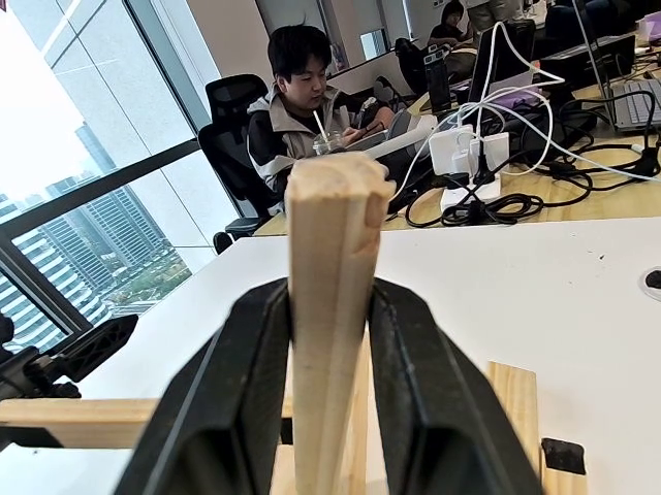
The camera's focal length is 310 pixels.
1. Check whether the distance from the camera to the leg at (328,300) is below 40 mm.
Nope
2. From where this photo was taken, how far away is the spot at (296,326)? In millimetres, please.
Somewhere near 90 mm.
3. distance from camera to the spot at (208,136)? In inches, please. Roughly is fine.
I'd estimate 52 in.
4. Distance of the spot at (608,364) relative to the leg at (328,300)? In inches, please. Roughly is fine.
That's roughly 11 in.
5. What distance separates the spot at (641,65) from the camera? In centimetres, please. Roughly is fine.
86 cm.
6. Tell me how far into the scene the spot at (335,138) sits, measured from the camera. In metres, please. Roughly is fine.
I'd say 0.90 m.
